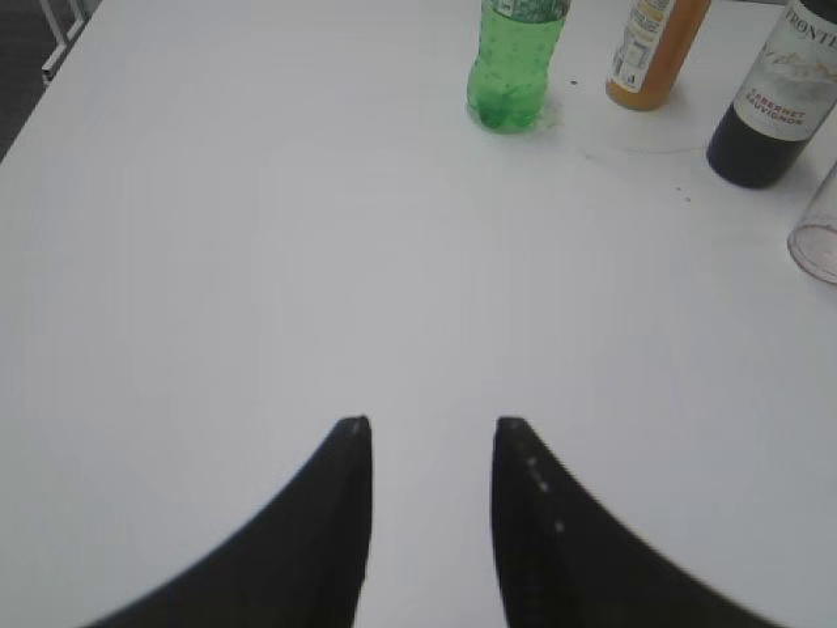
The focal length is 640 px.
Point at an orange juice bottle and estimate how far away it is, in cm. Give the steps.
Position in the image: (650, 52)
Endpoints: (624, 34), (683, 61)
Size in the image = sqrt((683 - 624)^2 + (61 - 34)^2) = 65 px
Real size: about 4.6 cm
Depth = focal length * real size / size in the image = 640 * 4.6 / 65 = 45.3 cm
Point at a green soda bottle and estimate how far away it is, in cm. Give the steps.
Position in the image: (514, 66)
Endpoints: (476, 56), (548, 69)
Size in the image = sqrt((548 - 476)^2 + (69 - 56)^2) = 73 px
Real size: about 5.0 cm
Depth = focal length * real size / size in the image = 640 * 5.0 / 73 = 43.8 cm
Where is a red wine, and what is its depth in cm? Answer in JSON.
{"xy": [774, 97], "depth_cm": 39.3}
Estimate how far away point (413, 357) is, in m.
0.349
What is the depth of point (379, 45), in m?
0.548
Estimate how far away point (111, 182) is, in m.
0.416
